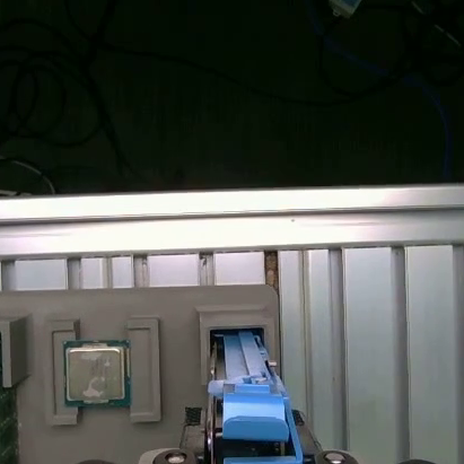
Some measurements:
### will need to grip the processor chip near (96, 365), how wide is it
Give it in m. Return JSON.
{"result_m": 0.035}

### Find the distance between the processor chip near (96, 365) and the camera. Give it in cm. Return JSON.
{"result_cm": 25.1}

